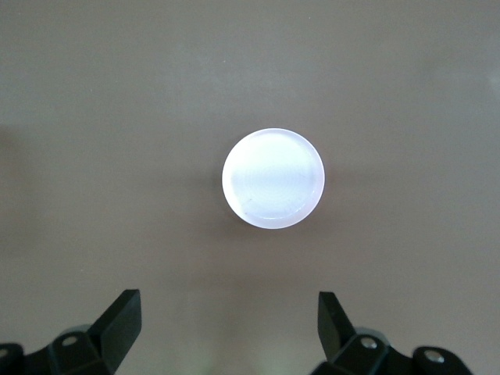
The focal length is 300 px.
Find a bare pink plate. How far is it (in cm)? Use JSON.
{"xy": [273, 179], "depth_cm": 56.2}
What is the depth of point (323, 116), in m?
0.543
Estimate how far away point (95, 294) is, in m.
0.613
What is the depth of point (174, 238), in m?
0.589
